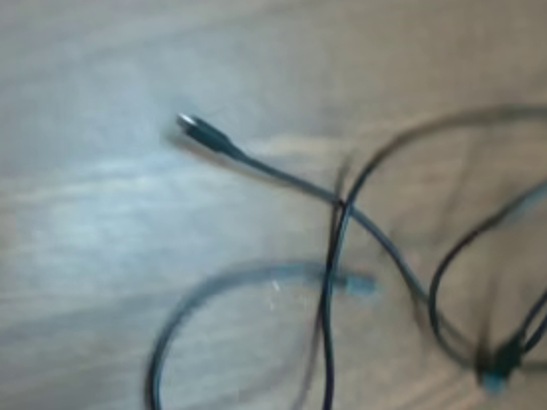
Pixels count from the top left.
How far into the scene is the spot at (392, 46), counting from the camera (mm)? Roughly 410 mm from the viewpoint.
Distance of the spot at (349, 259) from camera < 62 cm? Yep
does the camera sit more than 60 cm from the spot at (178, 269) Nope
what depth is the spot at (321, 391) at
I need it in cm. Looks like 37.7 cm.
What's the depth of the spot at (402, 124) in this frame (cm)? It's roughly 40.8 cm from the lens.
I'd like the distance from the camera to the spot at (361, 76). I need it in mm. 400 mm, roughly.
